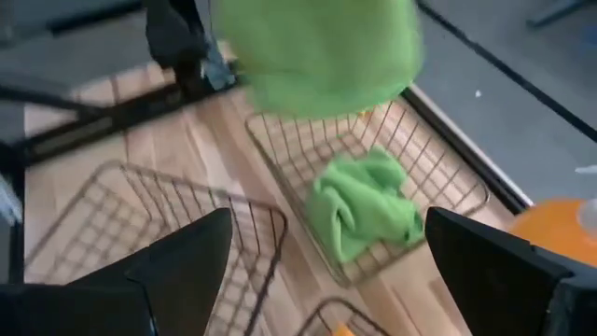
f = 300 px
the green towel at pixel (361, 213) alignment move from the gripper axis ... right by 69 millimetres / down by 149 millimetres
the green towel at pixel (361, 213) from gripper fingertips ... 320 millimetres
